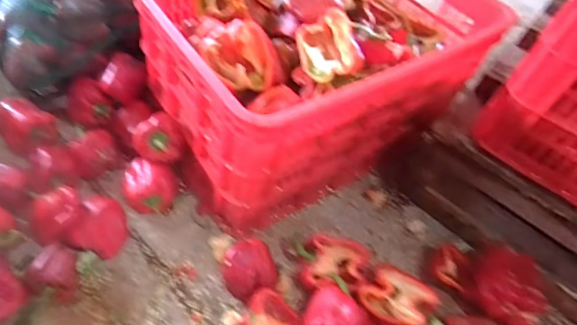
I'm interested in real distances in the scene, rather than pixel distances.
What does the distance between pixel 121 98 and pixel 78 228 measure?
0.786 ft

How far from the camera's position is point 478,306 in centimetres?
67.4

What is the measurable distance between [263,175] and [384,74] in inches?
7.99

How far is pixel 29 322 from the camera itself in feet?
1.725

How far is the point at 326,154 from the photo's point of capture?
62.6cm

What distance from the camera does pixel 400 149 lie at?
76.1 cm

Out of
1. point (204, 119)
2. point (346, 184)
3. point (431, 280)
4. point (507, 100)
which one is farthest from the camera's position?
point (346, 184)

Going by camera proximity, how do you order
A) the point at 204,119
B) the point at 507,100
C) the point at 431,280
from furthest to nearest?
1. the point at 431,280
2. the point at 507,100
3. the point at 204,119

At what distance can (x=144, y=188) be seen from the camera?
631 millimetres

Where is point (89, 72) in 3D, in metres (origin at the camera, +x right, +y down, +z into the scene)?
(-0.375, -0.168, 0.726)

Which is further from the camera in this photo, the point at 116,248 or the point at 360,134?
the point at 360,134

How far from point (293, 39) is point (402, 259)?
1.307ft

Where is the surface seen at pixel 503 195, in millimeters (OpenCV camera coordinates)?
(322, 48, 684)

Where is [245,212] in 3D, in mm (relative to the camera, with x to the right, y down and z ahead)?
(-65, 73, 611)

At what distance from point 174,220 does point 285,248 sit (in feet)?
0.616

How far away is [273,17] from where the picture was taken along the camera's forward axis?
25.97 inches

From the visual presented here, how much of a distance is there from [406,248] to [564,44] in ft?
1.262

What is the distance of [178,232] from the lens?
647 mm

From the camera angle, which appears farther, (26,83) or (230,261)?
(26,83)

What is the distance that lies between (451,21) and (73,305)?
2.500 ft

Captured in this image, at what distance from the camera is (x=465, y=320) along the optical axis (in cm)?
68.4

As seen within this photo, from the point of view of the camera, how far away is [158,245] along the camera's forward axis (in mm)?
634

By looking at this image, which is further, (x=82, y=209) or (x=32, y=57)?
(x=32, y=57)
